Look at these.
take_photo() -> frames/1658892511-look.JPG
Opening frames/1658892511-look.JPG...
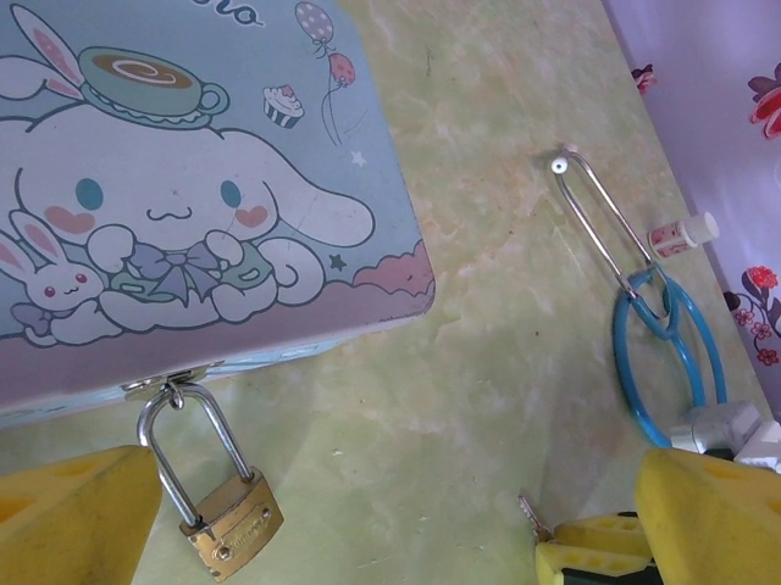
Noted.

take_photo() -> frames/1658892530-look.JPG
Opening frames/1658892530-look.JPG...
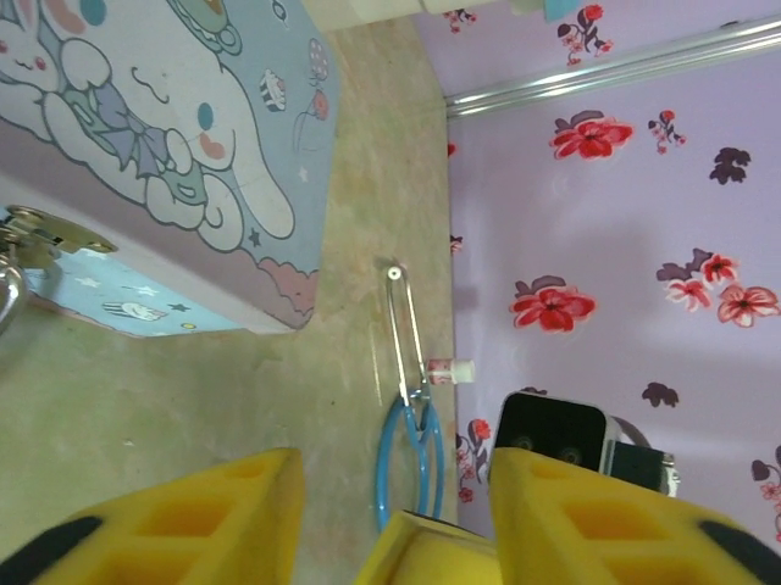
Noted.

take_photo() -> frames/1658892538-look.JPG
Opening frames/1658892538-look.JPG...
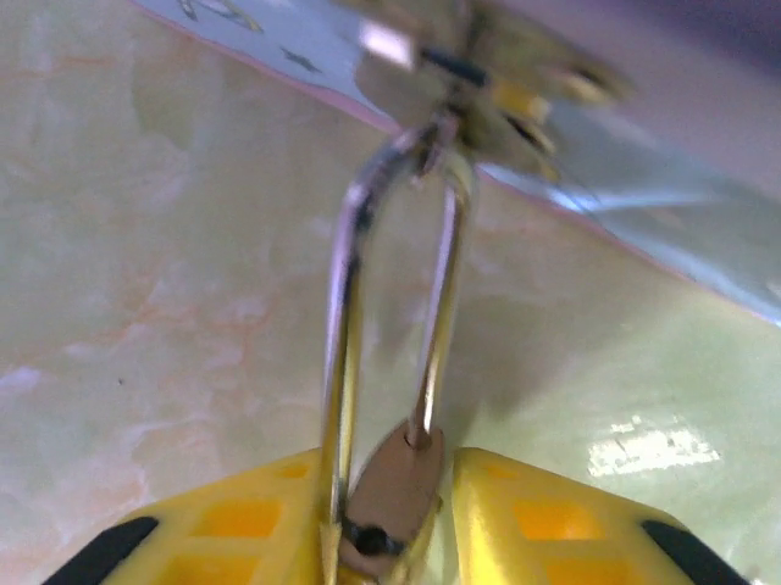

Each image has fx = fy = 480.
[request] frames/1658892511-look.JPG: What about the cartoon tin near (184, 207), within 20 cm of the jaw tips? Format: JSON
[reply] {"answer": true}
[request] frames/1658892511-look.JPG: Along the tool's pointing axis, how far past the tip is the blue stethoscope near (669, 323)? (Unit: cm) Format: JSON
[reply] {"answer_cm": 27.9}
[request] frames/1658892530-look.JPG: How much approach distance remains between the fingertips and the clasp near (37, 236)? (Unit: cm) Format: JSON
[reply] {"answer_cm": 2.6}
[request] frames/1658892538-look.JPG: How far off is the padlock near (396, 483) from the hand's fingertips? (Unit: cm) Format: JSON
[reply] {"answer_cm": 1.2}
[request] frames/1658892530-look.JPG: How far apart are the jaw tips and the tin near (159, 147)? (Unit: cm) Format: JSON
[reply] {"answer_cm": 8.9}
